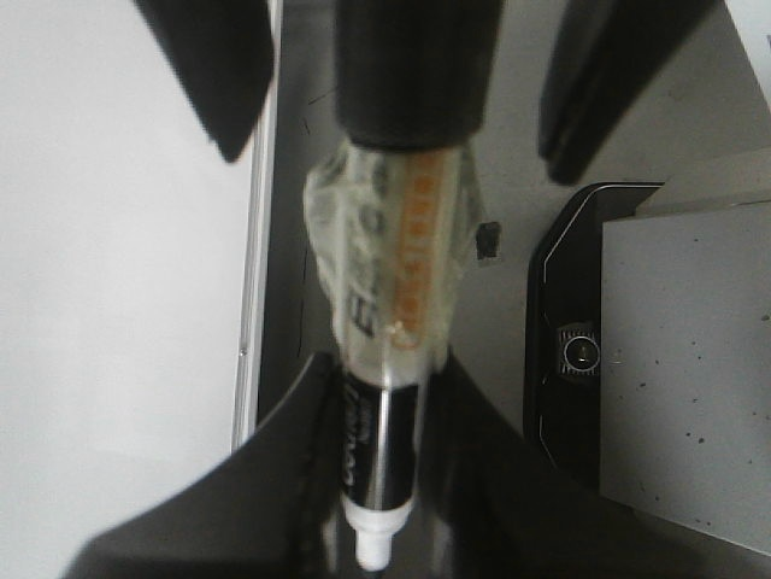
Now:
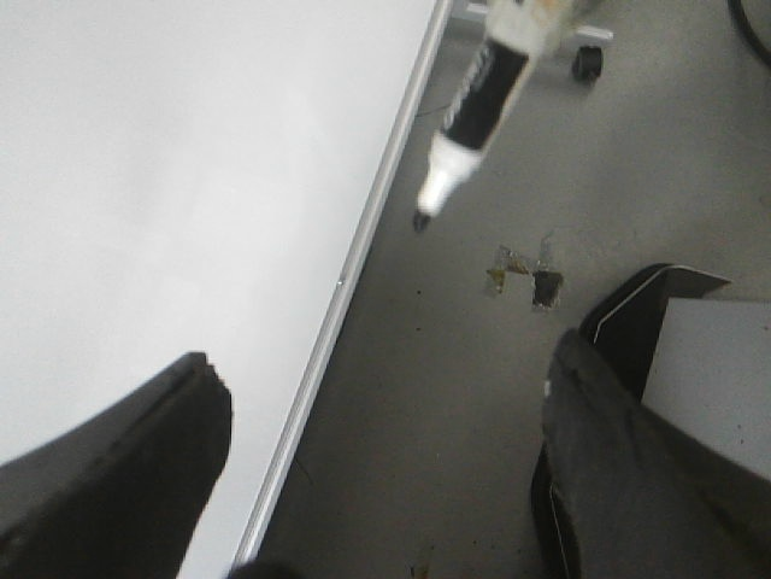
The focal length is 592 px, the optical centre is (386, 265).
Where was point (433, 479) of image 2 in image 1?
hidden
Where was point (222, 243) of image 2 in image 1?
[87, 368]
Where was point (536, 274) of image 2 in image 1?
[474, 229]
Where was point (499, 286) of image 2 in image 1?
hidden
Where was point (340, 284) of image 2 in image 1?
[242, 355]
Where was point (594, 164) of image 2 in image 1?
[501, 102]
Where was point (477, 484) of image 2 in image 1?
hidden
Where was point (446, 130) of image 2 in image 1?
moved
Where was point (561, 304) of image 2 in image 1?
[506, 251]
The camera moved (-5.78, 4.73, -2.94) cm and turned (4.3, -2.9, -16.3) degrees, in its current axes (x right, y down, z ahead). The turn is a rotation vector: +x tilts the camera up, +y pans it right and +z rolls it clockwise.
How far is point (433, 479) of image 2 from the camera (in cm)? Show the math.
In image 1: hidden, so can't triangulate
Depth ≈ 92.6 cm
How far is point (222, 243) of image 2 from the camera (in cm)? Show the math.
In image 1: (87, 368)
Lens distortion: small
Corrected for the turn = (87, 368) rotated by (-4.3, 2.9, 16.3) degrees = (98, 327)
Disparity in x = 98 - 222 = -124 px
Pixels from centre = 98 - 386 = -288 px
Depth = (focal length * move right - pixels from centre * move ahead) / disparity = (592 * (-5.78) - (-288) * (-2.94)) / (-124) = (-3421.76 - 846.72) / (-124) = -4268.48 / (-124) = 34.4 cm
